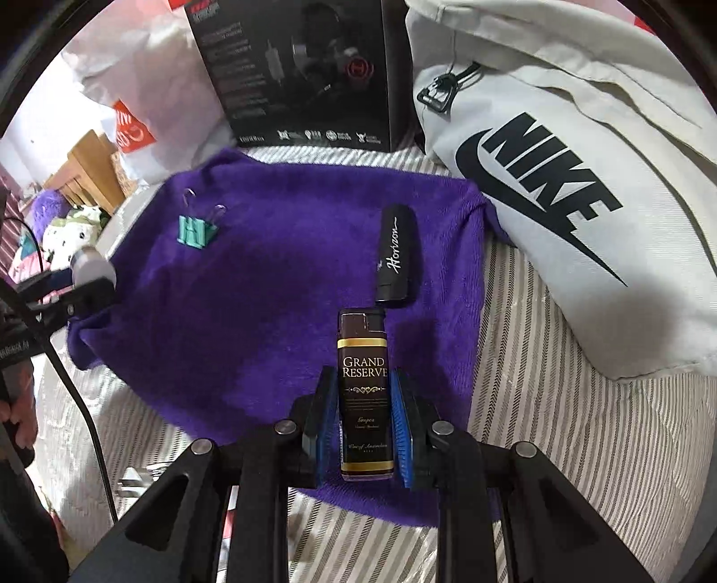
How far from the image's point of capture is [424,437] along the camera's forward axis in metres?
0.07

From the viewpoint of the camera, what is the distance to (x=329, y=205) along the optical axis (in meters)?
0.22

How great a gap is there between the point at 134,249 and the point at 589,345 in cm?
41.7

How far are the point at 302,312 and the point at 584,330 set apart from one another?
0.630 feet

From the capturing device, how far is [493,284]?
0.18 m

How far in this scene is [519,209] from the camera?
0.15 m

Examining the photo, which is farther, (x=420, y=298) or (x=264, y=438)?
(x=420, y=298)

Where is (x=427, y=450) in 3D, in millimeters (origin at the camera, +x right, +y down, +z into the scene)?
(18, 42, 70)

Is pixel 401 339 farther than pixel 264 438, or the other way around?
pixel 401 339

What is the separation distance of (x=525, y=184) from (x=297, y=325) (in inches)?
6.75

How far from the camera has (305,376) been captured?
161 mm

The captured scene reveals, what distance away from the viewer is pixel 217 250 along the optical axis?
21.5cm

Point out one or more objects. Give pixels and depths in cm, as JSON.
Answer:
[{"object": "dark Grand Reserve lighter", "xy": [365, 390], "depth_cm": 11.7}, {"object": "binder clip", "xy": [196, 229], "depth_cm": 21.2}, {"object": "black stick", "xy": [397, 256], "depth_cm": 17.8}, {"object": "grey Nike bag", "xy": [560, 148], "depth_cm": 10.5}]

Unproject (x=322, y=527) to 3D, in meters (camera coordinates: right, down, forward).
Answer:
(-0.025, 0.130, 0.122)

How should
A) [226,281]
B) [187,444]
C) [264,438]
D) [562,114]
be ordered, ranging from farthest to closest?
[226,281]
[187,444]
[562,114]
[264,438]

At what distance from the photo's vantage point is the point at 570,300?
0.14m

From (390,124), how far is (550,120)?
0.546 feet

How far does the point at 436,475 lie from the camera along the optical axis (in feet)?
0.21
